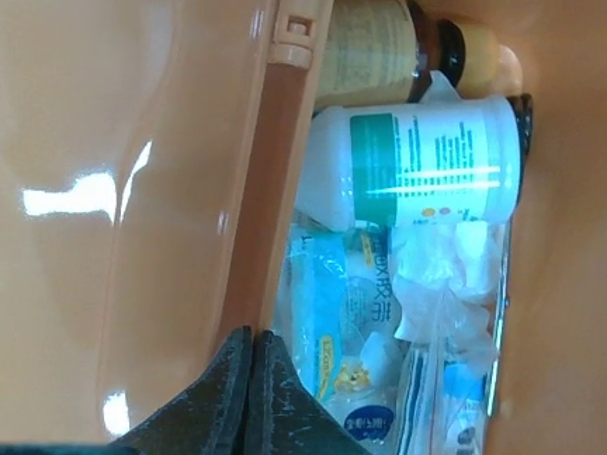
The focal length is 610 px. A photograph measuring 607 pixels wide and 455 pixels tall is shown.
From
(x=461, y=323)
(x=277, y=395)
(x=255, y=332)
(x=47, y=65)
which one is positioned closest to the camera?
(x=277, y=395)

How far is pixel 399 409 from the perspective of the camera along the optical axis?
0.24 m

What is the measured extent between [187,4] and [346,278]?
4.43 inches

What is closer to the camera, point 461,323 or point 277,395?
point 277,395

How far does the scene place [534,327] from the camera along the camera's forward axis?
0.24 m

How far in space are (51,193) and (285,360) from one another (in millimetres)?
146

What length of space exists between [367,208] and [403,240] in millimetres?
23

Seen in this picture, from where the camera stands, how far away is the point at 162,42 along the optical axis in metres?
0.22

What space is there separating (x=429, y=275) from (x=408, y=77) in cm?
7.3

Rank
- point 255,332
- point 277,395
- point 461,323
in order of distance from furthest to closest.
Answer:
1. point 461,323
2. point 255,332
3. point 277,395

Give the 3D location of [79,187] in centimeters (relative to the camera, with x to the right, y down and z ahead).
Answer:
(-8.4, -1.5, 22.6)

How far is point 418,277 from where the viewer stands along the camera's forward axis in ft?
0.76

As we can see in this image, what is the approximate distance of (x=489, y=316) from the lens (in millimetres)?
247

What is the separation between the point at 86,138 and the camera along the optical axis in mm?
225

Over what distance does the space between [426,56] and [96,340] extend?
6.40 inches

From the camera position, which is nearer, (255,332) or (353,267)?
(255,332)

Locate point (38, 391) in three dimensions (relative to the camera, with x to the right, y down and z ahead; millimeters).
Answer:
(-104, 64, 230)

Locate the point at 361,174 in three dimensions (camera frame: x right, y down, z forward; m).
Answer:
(0.020, -0.018, 0.211)

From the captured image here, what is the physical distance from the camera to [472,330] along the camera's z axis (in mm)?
241

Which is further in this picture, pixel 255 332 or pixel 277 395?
pixel 255 332

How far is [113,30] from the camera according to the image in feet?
0.72

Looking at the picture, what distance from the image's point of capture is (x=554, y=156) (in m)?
0.24

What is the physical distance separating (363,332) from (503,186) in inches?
2.91
